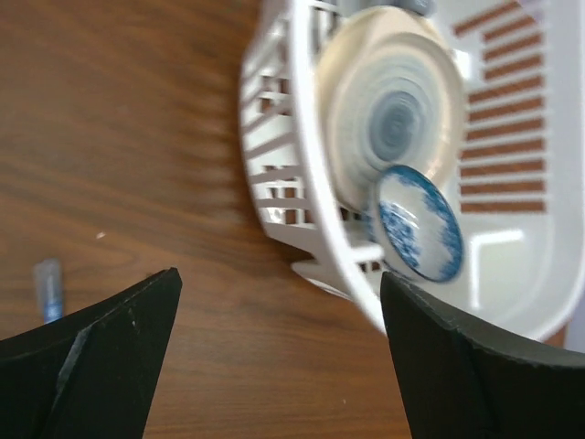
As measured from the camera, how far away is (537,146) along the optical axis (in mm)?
376

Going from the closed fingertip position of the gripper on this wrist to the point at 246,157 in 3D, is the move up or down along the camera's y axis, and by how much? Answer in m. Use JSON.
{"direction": "up", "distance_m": 0.081}

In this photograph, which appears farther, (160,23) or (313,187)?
(160,23)

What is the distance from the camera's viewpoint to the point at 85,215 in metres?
0.275

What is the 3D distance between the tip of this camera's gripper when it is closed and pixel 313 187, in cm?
6.3

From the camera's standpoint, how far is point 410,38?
13.42 inches

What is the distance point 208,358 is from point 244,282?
0.249 feet

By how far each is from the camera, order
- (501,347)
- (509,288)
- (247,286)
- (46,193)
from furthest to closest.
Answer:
1. (509,288)
2. (247,286)
3. (46,193)
4. (501,347)

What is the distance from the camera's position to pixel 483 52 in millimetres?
416

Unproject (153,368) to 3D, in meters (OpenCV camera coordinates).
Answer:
(-0.050, 0.050, 0.121)

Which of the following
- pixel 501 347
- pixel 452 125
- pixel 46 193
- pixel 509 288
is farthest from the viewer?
pixel 452 125

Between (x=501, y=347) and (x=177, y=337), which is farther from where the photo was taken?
(x=177, y=337)

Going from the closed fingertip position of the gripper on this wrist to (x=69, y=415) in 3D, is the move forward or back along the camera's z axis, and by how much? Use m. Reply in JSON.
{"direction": "back", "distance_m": 0.072}

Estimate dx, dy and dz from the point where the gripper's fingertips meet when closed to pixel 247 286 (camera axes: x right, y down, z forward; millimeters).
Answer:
(-41, 37, 194)

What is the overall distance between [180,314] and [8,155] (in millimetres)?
175

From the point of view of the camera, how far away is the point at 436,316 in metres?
0.097

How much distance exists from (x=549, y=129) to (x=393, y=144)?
0.161 metres

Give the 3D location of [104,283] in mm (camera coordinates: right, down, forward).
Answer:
(-154, 48, 282)

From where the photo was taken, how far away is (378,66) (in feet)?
1.124

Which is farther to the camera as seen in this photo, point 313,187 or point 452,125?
point 452,125

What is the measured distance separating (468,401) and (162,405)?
0.984 ft

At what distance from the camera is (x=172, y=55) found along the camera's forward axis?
1.005 ft

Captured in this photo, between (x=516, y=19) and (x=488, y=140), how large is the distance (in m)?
0.130

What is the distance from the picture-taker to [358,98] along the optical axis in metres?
0.342

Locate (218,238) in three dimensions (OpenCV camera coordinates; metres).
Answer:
(-0.073, 0.015, 0.328)

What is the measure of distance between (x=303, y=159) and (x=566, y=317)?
305 mm

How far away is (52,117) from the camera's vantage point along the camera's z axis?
0.264 m
